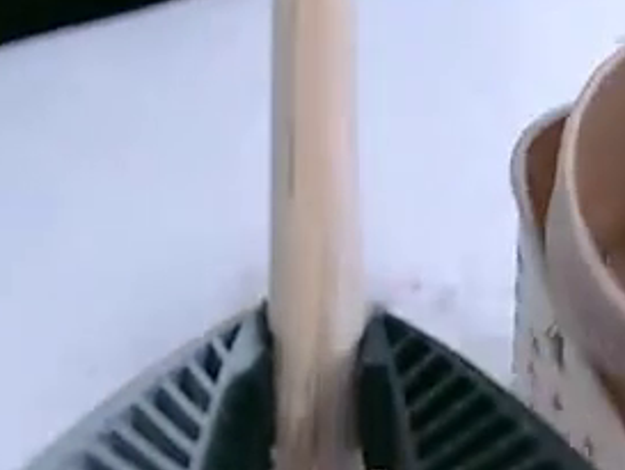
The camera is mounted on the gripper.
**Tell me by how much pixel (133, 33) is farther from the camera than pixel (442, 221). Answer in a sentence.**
From the viewpoint, pixel (133, 33) is farther than pixel (442, 221) by approximately 0.077 metres.

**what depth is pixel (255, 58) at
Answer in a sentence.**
The estimated depth of pixel (255, 58) from the camera is 0.460 metres.

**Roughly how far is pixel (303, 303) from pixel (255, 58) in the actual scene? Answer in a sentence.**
The segment joining pixel (303, 303) and pixel (255, 58) has a length of 0.346 metres.

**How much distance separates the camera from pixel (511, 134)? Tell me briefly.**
Pixel (511, 134) appears at a camera distance of 0.418 metres.

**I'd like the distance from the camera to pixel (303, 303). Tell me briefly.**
The photo places pixel (303, 303) at a depth of 0.126 metres.

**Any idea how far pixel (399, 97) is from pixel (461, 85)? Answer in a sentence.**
The actual distance between pixel (399, 97) and pixel (461, 85) is close to 0.027 metres.

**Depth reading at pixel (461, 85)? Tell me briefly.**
Looking through the camera, pixel (461, 85) is about 0.435 metres away.

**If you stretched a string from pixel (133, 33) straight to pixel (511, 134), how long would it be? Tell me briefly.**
The distance of pixel (133, 33) from pixel (511, 134) is about 0.183 metres.

